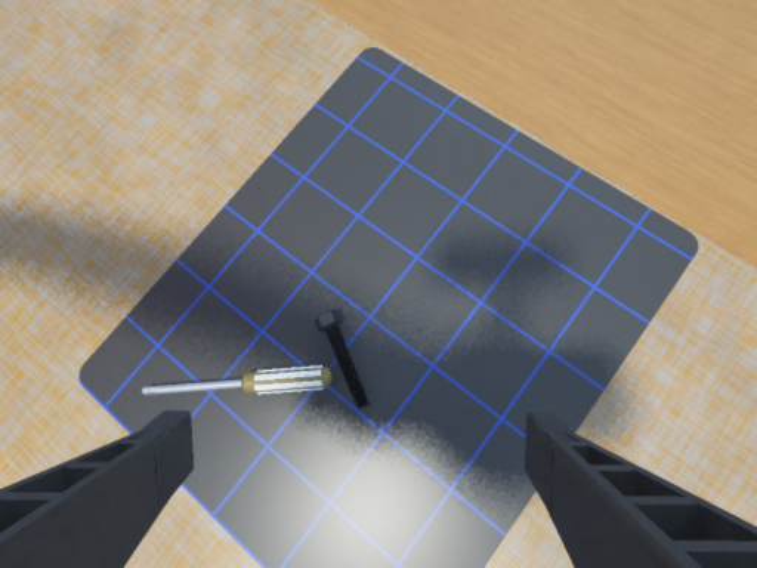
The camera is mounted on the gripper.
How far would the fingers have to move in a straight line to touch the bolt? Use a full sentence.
The straight-line distance between the gripper tips and the bolt is 14.5 cm.
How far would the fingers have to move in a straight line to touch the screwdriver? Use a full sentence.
The straight-line distance between the gripper tips and the screwdriver is 15.8 cm.
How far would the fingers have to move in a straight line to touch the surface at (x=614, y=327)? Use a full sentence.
The straight-line distance between the gripper tips and the surface at (x=614, y=327) is 21.4 cm.
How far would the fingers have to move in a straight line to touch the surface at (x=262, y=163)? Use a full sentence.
The straight-line distance between the gripper tips and the surface at (x=262, y=163) is 25.7 cm.
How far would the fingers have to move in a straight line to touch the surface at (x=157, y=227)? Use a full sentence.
The straight-line distance between the gripper tips and the surface at (x=157, y=227) is 26.7 cm.
